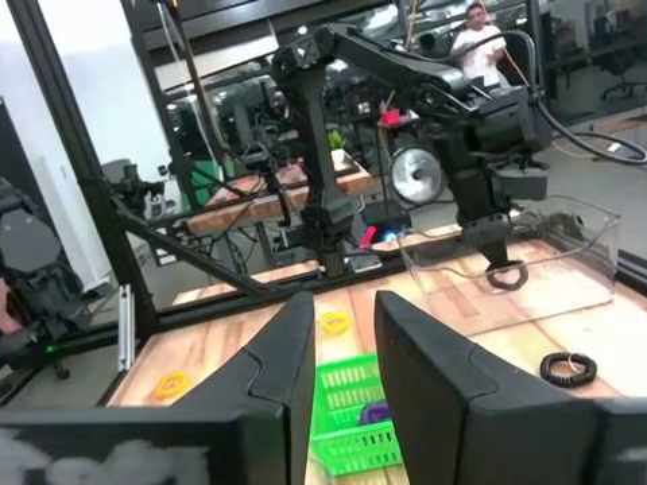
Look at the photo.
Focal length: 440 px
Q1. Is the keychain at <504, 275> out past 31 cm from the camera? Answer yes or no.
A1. yes

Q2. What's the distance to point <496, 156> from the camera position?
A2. approx. 53.0 cm

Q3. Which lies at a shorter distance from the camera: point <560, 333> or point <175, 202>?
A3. point <560, 333>

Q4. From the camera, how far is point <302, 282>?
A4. approx. 81.2 cm

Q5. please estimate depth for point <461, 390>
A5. approx. 6.4 cm

